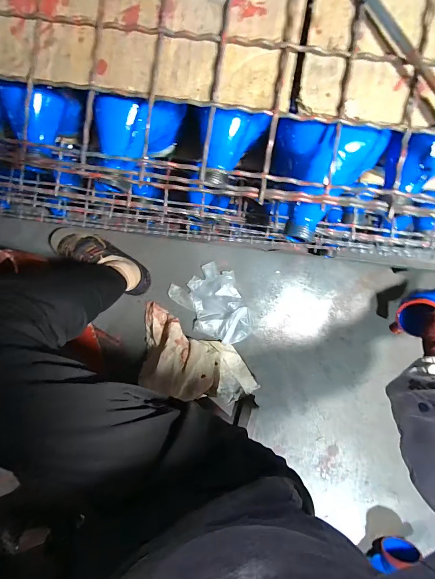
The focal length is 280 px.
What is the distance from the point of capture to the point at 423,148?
8.36 inches

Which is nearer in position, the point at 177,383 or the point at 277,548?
the point at 277,548

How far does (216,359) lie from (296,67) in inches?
20.53

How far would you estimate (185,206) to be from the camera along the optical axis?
296 millimetres

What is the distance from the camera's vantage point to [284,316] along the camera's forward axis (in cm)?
66.3

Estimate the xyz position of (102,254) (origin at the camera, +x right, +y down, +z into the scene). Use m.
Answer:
(-0.241, -0.069, 0.591)

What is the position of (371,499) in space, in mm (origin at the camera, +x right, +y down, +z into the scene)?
(362, 499, 655)

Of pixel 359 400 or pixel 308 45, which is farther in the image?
pixel 359 400

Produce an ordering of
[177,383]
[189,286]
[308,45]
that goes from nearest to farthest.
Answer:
[308,45], [177,383], [189,286]

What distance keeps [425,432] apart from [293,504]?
0.158 metres

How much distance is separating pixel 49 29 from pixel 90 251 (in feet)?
1.456

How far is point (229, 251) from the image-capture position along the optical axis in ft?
2.122

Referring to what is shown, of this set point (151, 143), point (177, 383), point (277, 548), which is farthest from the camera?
point (177, 383)

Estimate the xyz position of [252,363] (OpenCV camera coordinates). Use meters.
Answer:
(0.081, 0.177, 0.661)

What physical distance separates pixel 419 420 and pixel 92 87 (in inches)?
17.27

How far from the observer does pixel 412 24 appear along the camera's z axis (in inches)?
7.74

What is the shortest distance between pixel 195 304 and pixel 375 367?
0.446m

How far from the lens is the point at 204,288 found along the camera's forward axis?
64.8cm

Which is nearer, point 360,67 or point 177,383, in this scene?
point 360,67

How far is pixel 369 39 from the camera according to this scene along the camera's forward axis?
19.8 cm

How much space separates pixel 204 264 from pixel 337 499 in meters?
0.641

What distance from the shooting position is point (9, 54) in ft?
0.676

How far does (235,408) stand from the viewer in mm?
653
